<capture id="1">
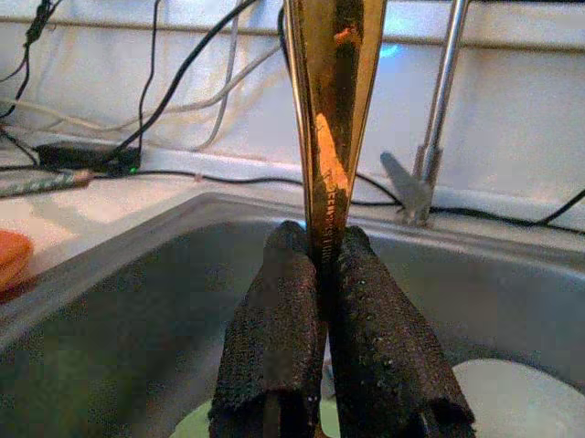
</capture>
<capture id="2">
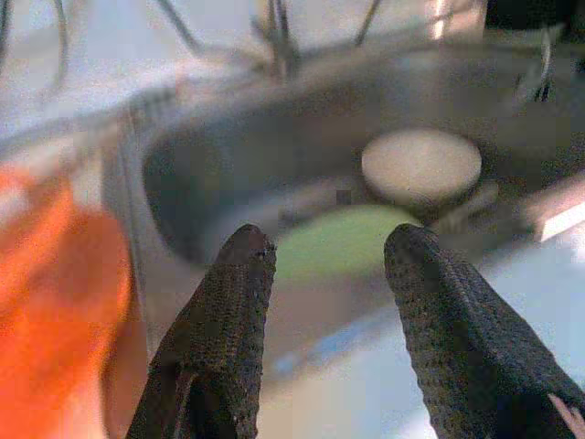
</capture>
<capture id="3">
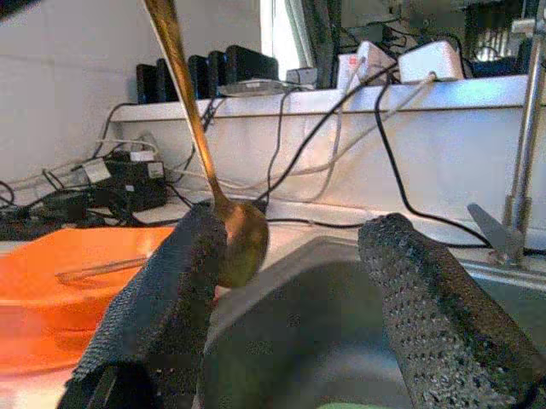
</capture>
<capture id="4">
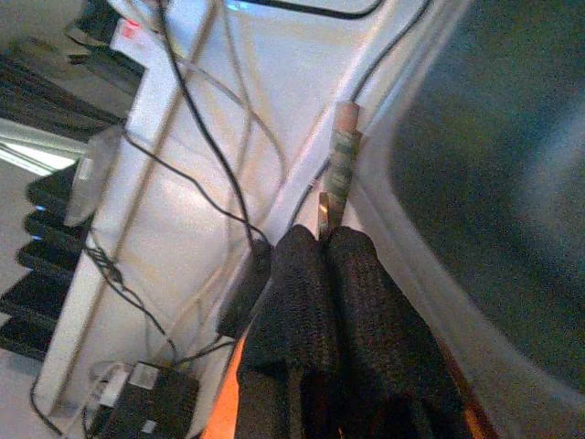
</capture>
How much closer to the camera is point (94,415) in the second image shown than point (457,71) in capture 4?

19.3 cm

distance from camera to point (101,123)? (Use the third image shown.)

87.8 cm

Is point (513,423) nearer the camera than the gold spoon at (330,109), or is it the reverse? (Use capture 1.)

the gold spoon at (330,109)

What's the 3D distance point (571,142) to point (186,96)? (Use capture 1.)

48.5 cm

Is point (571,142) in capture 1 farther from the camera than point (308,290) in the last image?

yes

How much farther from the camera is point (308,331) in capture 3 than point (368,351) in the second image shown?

30.5 cm

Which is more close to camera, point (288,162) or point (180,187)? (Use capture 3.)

point (288,162)

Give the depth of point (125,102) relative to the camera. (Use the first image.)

54.6 cm

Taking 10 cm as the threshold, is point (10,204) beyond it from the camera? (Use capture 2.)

yes

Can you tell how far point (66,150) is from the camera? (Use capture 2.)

41.5 cm

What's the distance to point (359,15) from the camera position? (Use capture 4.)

34.3 cm

